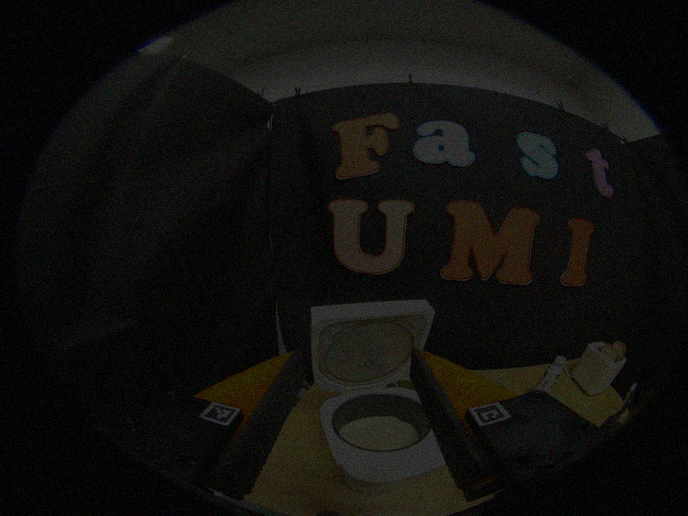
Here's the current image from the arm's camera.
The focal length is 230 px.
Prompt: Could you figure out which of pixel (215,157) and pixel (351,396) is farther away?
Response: pixel (215,157)

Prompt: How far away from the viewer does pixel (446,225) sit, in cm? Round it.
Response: 72

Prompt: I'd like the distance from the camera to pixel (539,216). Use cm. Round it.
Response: 59

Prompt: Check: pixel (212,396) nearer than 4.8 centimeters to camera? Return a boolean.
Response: false

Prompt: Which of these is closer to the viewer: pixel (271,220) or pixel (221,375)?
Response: pixel (221,375)

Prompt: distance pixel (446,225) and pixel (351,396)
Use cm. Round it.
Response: 65

